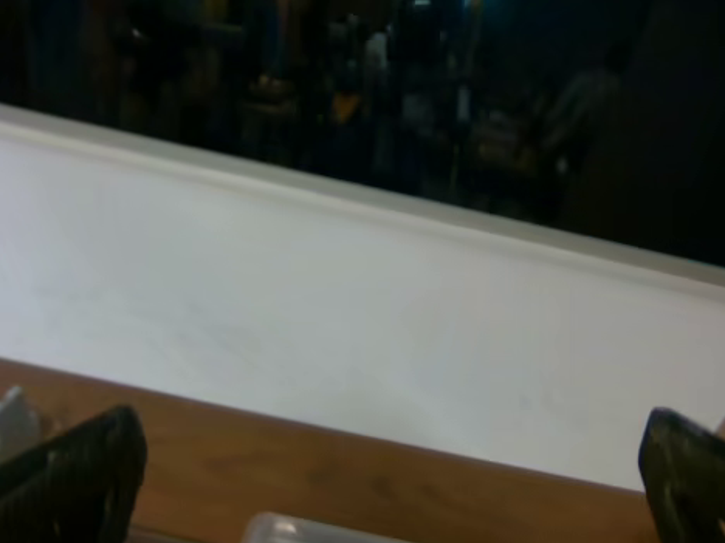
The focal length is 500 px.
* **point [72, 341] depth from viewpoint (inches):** 30
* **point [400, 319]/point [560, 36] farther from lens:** point [400, 319]
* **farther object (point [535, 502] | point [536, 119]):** point [535, 502]
